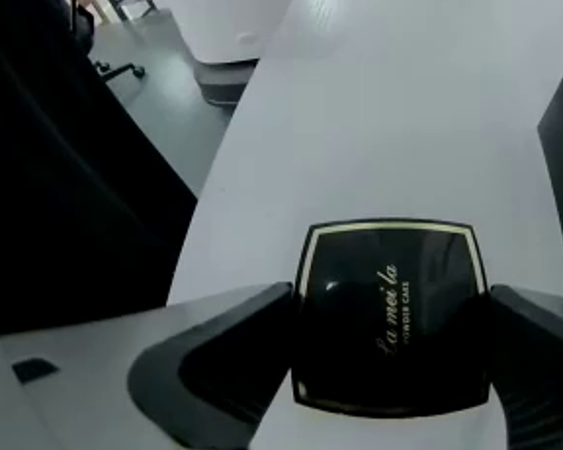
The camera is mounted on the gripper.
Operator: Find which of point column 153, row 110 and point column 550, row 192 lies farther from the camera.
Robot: That would be point column 153, row 110.
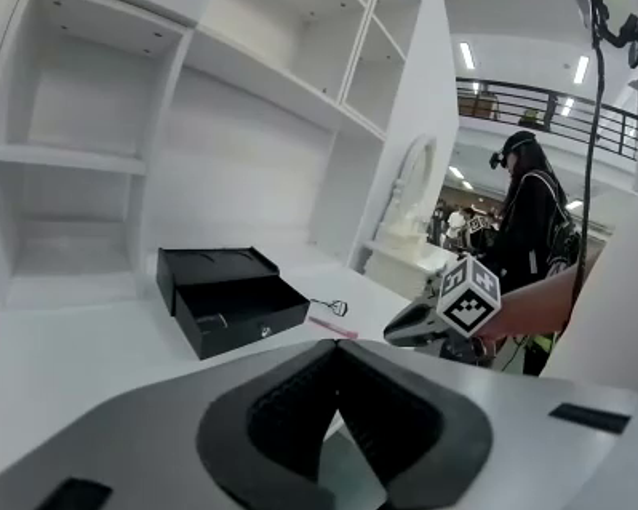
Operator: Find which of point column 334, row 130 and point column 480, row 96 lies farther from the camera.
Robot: That would be point column 480, row 96.
